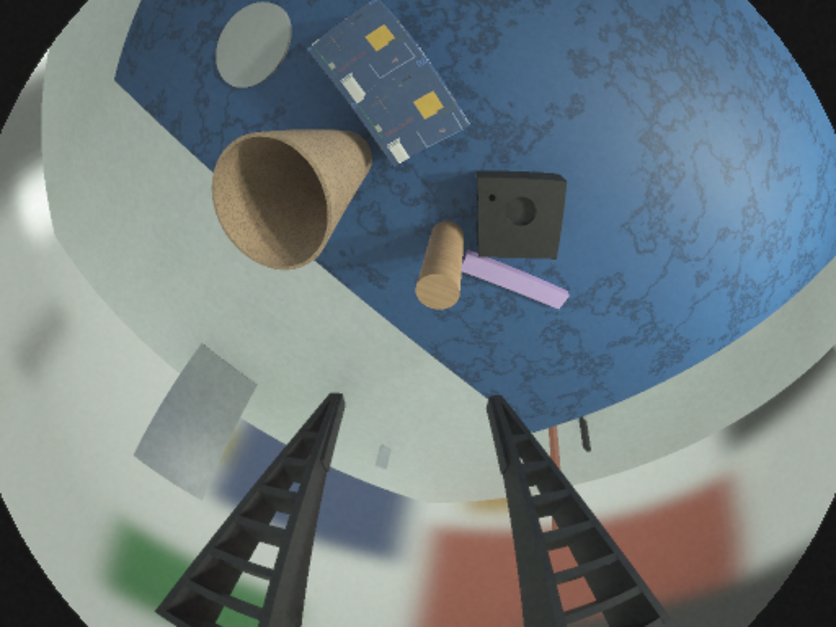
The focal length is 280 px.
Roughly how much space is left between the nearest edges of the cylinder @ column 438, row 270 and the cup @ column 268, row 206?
0.067 meters.
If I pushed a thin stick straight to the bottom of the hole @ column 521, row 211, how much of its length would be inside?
0.006 meters.
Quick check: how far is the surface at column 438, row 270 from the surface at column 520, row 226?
0.088 meters.
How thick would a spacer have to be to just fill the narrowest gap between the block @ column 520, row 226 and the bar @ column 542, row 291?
0.009 meters.
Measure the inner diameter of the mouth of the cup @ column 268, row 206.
0.081 meters.
